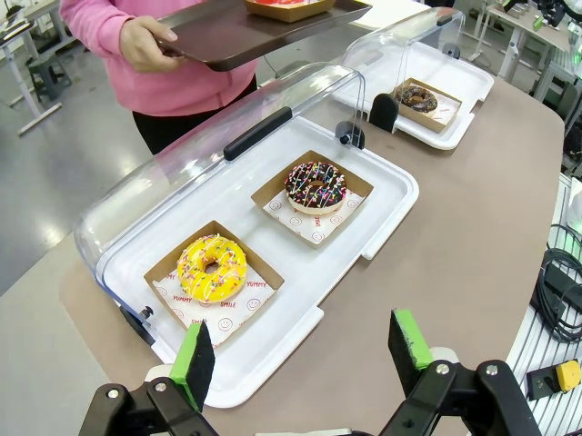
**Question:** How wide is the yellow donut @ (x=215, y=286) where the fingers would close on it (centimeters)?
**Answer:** 9.2 cm

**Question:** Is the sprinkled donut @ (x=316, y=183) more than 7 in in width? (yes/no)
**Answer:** no

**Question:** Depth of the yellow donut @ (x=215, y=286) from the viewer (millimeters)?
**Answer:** 402 mm

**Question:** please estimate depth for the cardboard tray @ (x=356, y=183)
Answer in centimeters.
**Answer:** 51.5 cm

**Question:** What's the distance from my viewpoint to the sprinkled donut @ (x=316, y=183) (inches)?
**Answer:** 19.2 in

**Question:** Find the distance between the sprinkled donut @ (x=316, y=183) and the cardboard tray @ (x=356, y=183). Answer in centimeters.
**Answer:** 7.3 cm

